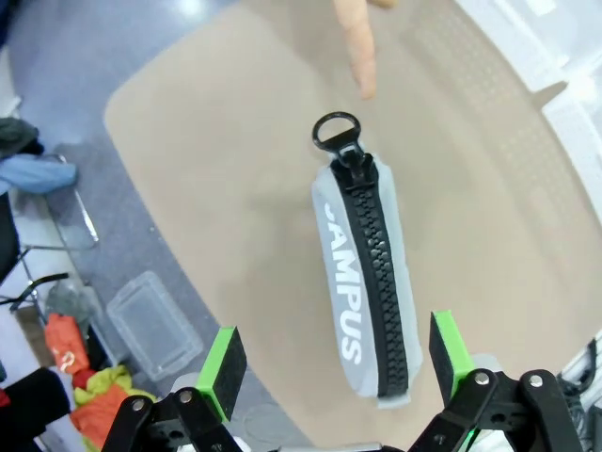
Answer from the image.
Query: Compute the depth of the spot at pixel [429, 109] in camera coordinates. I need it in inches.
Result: Roughly 12.8 inches from the viewpoint.
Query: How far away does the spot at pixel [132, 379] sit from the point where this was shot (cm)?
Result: Somewhere near 122.1 centimeters.
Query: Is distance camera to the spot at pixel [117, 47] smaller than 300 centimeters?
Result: Yes.
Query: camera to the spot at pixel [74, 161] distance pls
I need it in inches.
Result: It's about 51.8 inches away.
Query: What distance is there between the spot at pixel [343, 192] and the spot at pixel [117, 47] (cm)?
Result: Roughly 162.6 centimeters.
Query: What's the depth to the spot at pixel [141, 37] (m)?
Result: Close to 1.285 meters.
